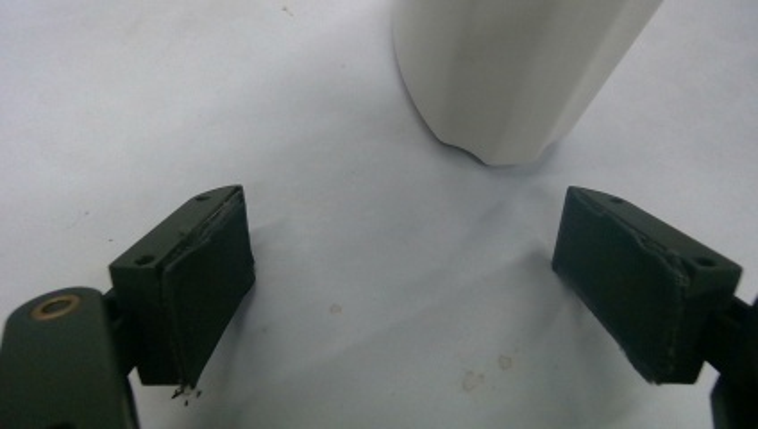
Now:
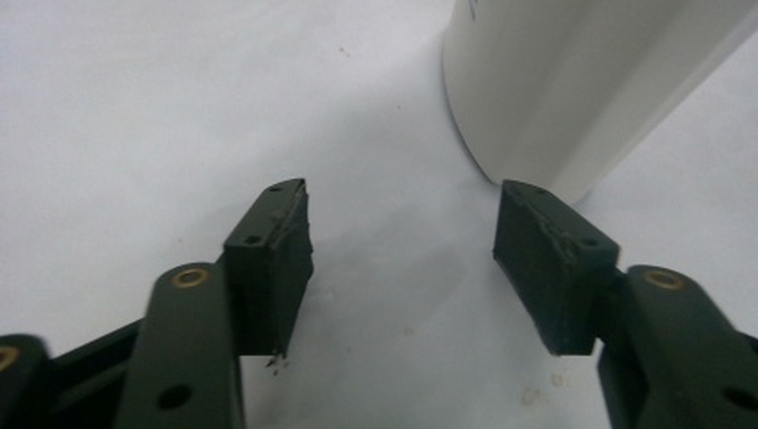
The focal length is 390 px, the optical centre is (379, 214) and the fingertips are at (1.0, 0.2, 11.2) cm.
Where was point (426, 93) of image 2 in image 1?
[374, 51]
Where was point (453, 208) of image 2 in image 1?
[396, 170]
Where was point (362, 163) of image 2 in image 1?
[298, 126]
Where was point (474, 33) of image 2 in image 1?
out of view
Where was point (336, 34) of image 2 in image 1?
out of view
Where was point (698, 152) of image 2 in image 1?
[682, 105]
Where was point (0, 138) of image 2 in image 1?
out of view
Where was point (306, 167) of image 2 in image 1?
[237, 130]
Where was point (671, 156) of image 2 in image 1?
[650, 110]
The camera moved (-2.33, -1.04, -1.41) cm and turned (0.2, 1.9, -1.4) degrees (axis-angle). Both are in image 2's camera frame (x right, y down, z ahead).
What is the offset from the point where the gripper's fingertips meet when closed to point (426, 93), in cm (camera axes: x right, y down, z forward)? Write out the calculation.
Match in image 1: (374, 51)
Lens distortion: small
Corrected for the turn = (374, 51) rotated by (-0.2, -1.9, 1.4) degrees = (365, 52)
Parallax in x = 365 - 426 = -61 px
Pixels from centre = 365 - 379 = -14 px
Depth = (focal length * move right - pixels from centre * move ahead) / parallax = (390 * (-2.33) - (-14) * (-1.41)) / (-61) = (-908.7 - 19.74) / (-61) = -928.44 / (-61) = 15.2 cm
Right of the camera = (x - centre x) * depth / focal length = (426 - 379) * 15.2 / 390 = 1.8 cm
Down from the camera = (y - centre y) * depth / focal length = (93 - 214) * 15.2 / 390 = -4.7 cm
From the fingertips = (right, down, depth) - fingertips = (1.8, -4.7, 15.2) - (1.0, 0.2, 11.2) = (0.8, -4.9, 4.0) cm
Between the fingers? no
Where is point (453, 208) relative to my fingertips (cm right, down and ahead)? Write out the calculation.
Match in image 1: (396, 170)
Lens distortion: small
Corrected for the turn = (396, 170) rotated by (-0.2, -1.9, 1.4) degrees = (384, 172)
Parallax in x = 384 - 453 = -69 px
Pixels from centre = 384 - 379 = 5 px
Depth = (focal length * move right - pixels from centre * move ahead) / parallax = (390 * (-2.33) - 5 * (-1.41)) / (-69) = (-908.7 - (-7.05)) / (-69) = -901.65 / (-69) = 13.1 cm
Right of the camera = (x - centre x) * depth / focal length = (453 - 379) * 13.1 / 390 = 2.5 cm
Down from the camera = (y - centre y) * depth / focal length = (208 - 214) * 13.1 / 390 = -0.2 cm
From the fingertips = (right, down, depth) - fingertips = (2.5, -0.2, 13.1) - (1.0, 0.2, 11.2) = (1.5, -0.4, 1.9) cm
Between the fingers? no
